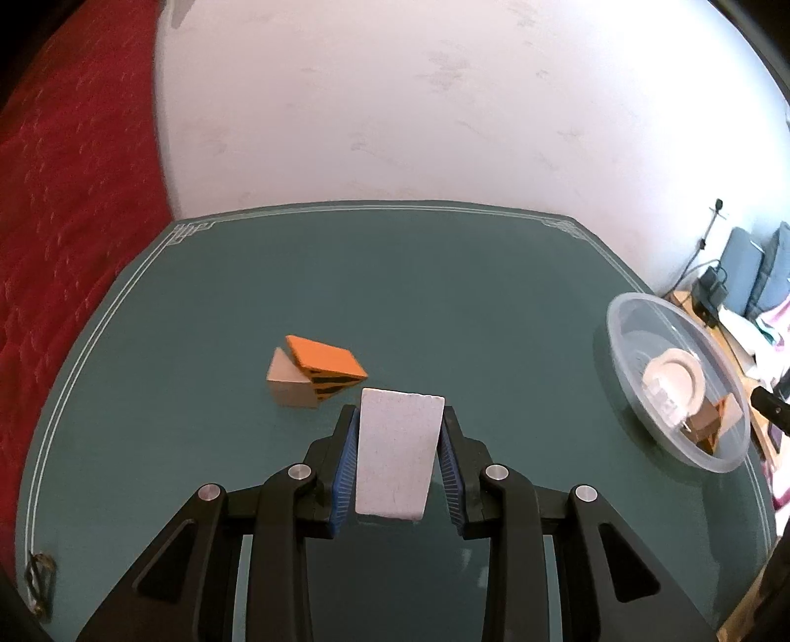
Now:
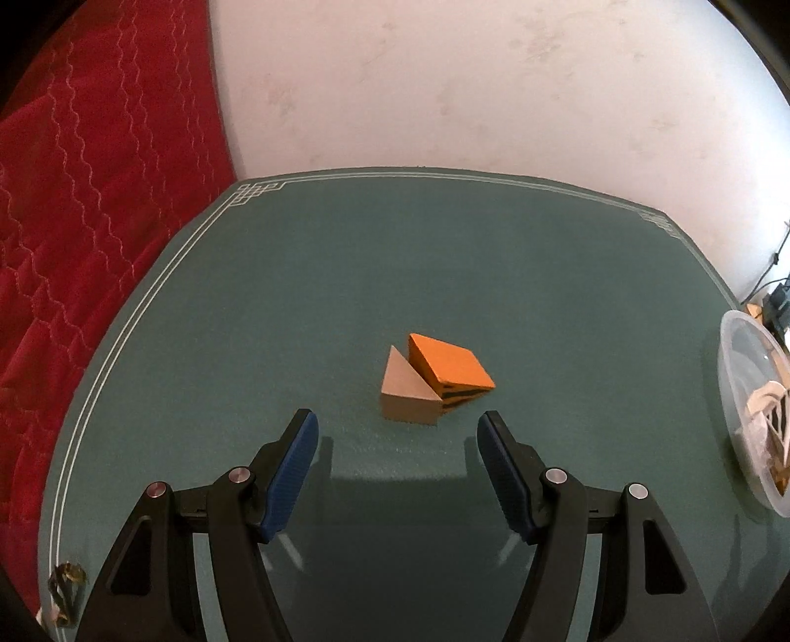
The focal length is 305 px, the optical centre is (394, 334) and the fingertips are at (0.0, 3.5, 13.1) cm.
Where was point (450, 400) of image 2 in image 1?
[323, 385]
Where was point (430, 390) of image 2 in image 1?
[302, 376]
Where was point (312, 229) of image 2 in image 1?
[235, 264]
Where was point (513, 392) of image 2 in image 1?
[389, 380]
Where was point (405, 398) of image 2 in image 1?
[283, 382]
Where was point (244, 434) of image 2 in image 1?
[177, 428]
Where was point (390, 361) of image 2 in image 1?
[275, 356]
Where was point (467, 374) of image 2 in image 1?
[337, 364]
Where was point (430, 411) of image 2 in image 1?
[308, 395]
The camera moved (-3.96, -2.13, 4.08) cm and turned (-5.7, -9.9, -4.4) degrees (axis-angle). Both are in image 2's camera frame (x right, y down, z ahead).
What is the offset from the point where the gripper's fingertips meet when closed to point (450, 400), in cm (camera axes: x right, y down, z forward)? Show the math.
In image 1: (323, 385)
Lens distortion: small
Without the rotation = (323, 385) rotated by (5.7, 9.9, 4.4) degrees = (375, 350)
Disparity in x = 375 - 450 = -75 px
Pixels from centre = 375 - 394 = -19 px
Depth = (focal length * move right - pixels from centre * move ahead) / disparity = (305 * (-3.96) - (-19) * 4.08) / (-75) = (-1207.8 - (-77.52)) / (-75) = -1130.28 / (-75) = 15.1 cm
Right of the camera = (x - centre x) * depth / focal length = (450 - 394) * 15.1 / 305 = 2.8 cm
Down from the camera = (y - centre y) * depth / focal length = (400 - 334) * 15.1 / 305 = 3.3 cm
Offset = (right, down, depth) - fingertips = (2.8, 3.3, 15.1) - (0.0, 3.5, 13.1) = (2.8, -0.2, 2.0) cm
Between the fingers? no
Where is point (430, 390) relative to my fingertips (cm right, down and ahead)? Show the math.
In image 1: (302, 376)
Lens distortion: small
Without the rotation = (302, 376) rotated by (5.7, 9.9, 4.4) degrees = (356, 340)
Disparity in x = 356 - 430 = -74 px
Pixels from centre = 356 - 394 = -38 px
Depth = (focal length * move right - pixels from centre * move ahead) / disparity = (305 * (-3.96) - (-38) * 4.08) / (-74) = (-1207.8 - (-155.04)) / (-74) = -1052.76 / (-74) = 14.2 cm
Right of the camera = (x - centre x) * depth / focal length = (430 - 394) * 14.2 / 305 = 1.7 cm
Down from the camera = (y - centre y) * depth / focal length = (390 - 334) * 14.2 / 305 = 2.6 cm
Offset = (right, down, depth) - fingertips = (1.7, 2.6, 14.2) - (0.0, 3.5, 13.1) = (1.7, -0.9, 1.1) cm
Between the fingers? maybe
